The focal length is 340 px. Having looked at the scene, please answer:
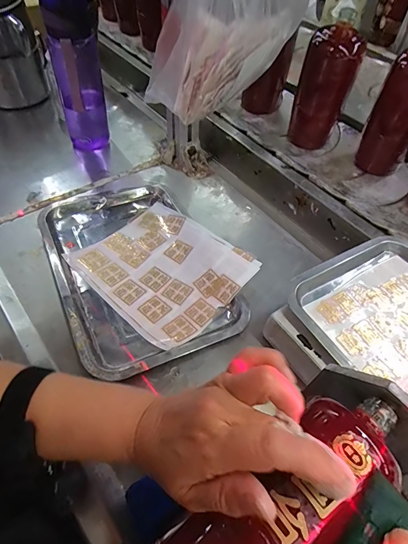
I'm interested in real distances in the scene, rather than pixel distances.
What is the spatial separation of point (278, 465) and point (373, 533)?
0.08 metres

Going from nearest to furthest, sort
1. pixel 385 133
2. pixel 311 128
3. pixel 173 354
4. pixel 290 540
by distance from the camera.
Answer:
pixel 290 540
pixel 173 354
pixel 385 133
pixel 311 128

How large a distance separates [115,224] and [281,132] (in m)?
0.37

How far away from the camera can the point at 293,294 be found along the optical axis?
37.3 cm

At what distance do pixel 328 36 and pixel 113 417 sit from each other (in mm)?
577

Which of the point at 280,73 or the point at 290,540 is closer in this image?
the point at 290,540

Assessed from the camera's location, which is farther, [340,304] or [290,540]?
[340,304]

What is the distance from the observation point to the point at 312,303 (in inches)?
15.19

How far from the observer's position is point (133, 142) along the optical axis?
65.1 cm

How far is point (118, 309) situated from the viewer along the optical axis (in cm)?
41.5

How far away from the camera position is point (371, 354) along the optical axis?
35.3 centimetres

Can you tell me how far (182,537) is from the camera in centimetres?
21.2

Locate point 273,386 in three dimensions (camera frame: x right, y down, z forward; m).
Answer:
(0.041, 0.068, 0.197)

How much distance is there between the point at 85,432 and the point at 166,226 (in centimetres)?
33.0

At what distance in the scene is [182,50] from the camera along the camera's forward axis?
37.9 cm

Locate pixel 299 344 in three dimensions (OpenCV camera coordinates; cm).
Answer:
(10.2, 7.7, 35.5)

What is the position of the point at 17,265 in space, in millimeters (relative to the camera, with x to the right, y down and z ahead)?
(-252, -8, 452)

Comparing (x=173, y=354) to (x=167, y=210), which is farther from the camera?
(x=167, y=210)

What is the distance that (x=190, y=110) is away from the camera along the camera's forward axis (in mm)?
432

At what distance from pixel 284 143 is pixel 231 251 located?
284 mm

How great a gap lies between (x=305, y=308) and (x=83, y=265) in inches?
11.32

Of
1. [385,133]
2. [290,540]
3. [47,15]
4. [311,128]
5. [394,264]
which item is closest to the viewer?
[290,540]

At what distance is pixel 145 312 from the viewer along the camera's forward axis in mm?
416
